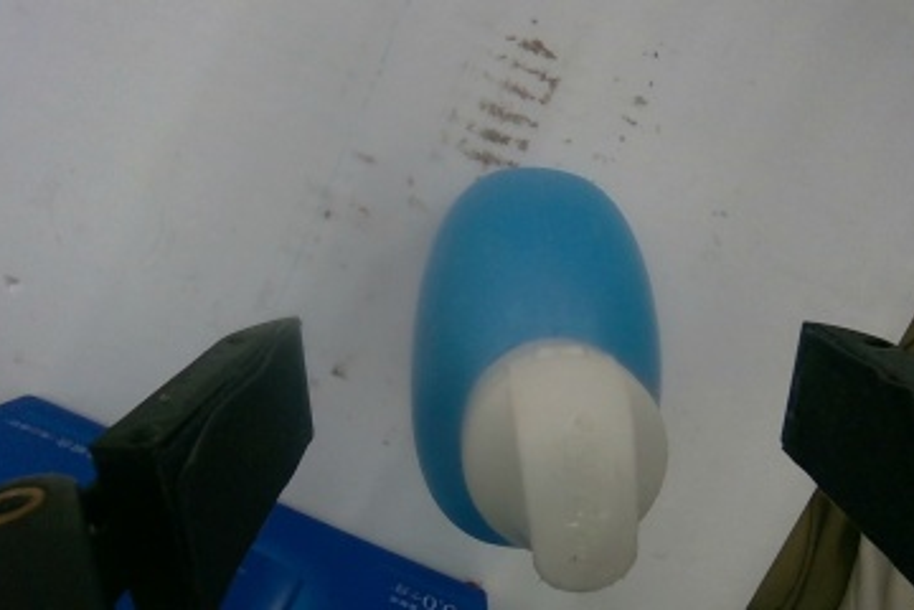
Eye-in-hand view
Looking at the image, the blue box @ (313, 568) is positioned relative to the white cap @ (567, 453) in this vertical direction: down.
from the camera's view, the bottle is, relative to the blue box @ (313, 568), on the right.
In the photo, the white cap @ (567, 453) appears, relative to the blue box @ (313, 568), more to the right.
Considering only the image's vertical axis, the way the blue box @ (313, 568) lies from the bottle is down.
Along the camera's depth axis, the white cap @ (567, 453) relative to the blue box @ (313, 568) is closer.
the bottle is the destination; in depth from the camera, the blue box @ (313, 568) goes closer
